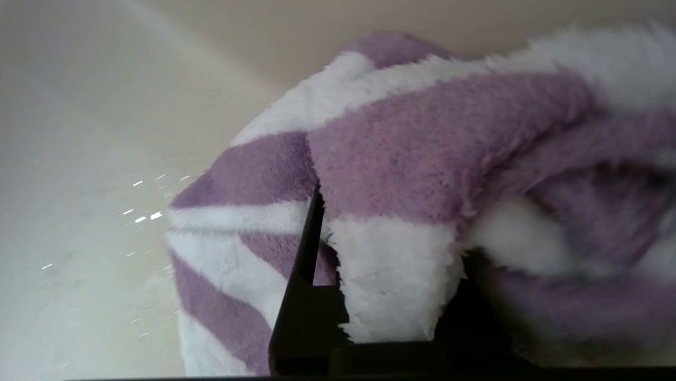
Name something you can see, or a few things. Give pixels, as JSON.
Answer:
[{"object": "towel", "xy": [422, 148]}]

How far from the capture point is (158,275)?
0.638ft

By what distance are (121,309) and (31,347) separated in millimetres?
58

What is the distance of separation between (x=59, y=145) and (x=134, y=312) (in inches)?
4.38

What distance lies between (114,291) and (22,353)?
0.206 feet

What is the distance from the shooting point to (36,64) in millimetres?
193

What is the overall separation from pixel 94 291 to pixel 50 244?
0.135ft

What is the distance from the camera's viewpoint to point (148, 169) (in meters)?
0.206

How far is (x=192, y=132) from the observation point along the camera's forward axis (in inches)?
7.81

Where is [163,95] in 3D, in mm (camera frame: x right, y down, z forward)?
(-104, -57, 199)

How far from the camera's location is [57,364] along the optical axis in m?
0.193

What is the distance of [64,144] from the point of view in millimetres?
205

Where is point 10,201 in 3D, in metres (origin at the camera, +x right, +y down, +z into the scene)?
(-0.198, 0.006, 0.202)

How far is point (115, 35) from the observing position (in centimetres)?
19.3

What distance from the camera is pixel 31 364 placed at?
0.195 meters
